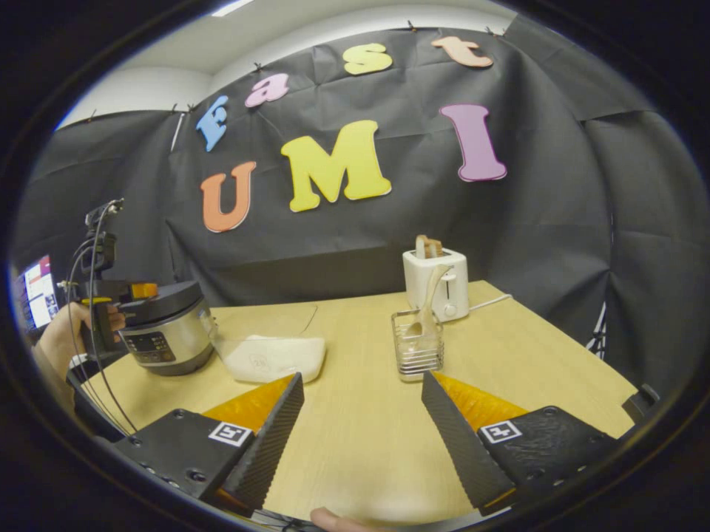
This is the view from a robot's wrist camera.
<question>From the camera, how far is the surface at (214, 371) (metres)? No need to be exact. Leave out the unit.</question>
<answer>0.42</answer>
<question>Can you tell me whether the surface at (521, 142) or the surface at (225, 182) is closer to the camera?</question>
<answer>surface at (521, 142)</answer>
<question>From the camera, how far is the surface at (345, 236) (metres)? No need to be exact. Leave out the unit.</question>
<answer>0.78</answer>
<question>need distance the surface at (214, 371) to the surface at (345, 236)
Measure in metres. No need to be exact. Leave out the unit.</question>
<answer>0.58</answer>
<question>The surface at (367, 408) and the surface at (225, 182): distance (metres)? No need to be exact. Leave out the unit.</question>
<answer>1.04</answer>
<question>What is the direct line distance between the surface at (521, 142) and the surface at (404, 435) (metres)? No need to be exact. Leave out the unit.</question>
<answer>0.88</answer>
<question>How far away from the viewer does the surface at (404, 435) sit (metres)? No need to be exact. Leave out the unit.</question>
<answer>0.22</answer>
